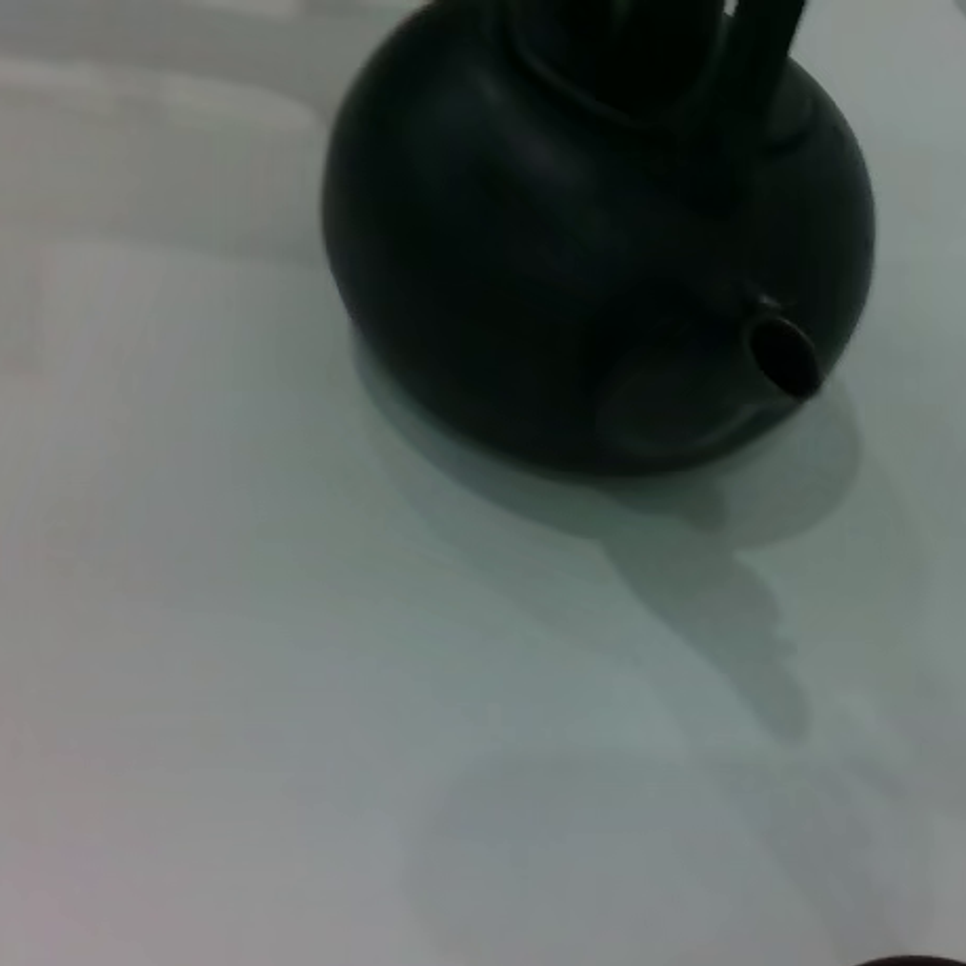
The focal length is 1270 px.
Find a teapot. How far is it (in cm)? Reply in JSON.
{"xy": [556, 253], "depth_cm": 24.4}
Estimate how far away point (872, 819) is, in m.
0.262
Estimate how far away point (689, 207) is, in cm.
24.1
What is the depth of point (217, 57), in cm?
40.0
